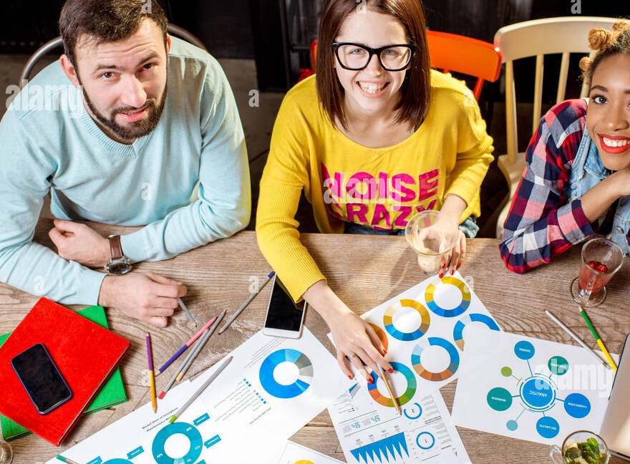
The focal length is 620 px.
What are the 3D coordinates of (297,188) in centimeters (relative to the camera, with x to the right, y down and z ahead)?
(-4, -11, 158)

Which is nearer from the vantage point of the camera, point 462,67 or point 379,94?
point 379,94

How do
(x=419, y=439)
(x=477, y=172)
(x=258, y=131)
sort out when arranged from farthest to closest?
(x=258, y=131), (x=477, y=172), (x=419, y=439)

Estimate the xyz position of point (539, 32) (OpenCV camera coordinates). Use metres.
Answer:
(0.68, -0.61, 1.83)

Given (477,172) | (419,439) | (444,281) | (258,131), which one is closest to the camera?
(419,439)

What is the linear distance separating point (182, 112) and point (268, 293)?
1.68 feet

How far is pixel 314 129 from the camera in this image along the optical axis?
1.58 metres

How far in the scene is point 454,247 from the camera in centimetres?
142

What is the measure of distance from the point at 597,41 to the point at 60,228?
131 cm

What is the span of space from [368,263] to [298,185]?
0.29 metres

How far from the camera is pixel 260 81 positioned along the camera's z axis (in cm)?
319

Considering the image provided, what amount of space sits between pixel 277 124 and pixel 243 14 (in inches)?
71.2

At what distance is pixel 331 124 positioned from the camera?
1568 millimetres

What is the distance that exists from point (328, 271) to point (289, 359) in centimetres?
23

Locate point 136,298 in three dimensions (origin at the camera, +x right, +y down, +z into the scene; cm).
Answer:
(-40, 15, 141)

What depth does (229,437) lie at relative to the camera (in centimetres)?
123

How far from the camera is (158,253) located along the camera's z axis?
150cm

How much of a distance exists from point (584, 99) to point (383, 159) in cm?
55

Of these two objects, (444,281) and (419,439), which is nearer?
(419,439)

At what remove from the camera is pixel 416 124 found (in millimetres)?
1567

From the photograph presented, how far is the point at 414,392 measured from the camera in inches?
49.5

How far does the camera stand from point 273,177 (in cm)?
156

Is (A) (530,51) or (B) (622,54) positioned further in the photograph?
(A) (530,51)
